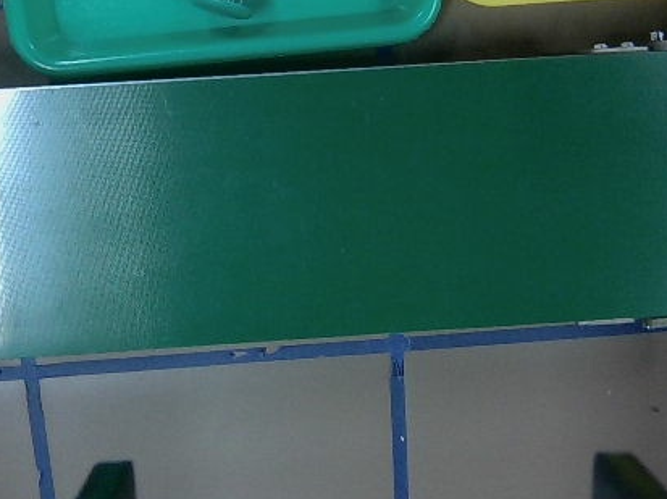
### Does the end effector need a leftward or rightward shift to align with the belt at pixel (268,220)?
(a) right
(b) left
b

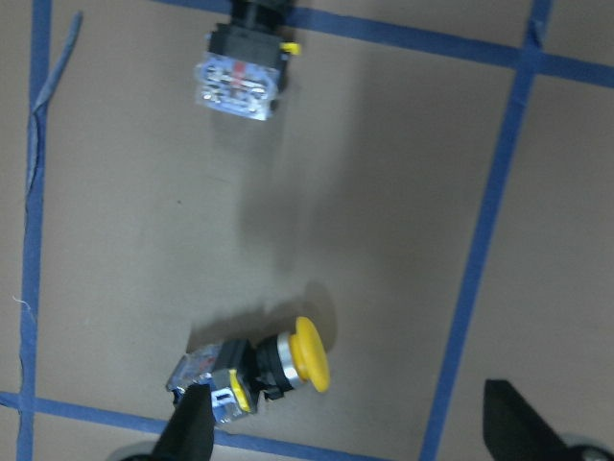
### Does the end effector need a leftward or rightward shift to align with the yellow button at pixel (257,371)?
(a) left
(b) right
a

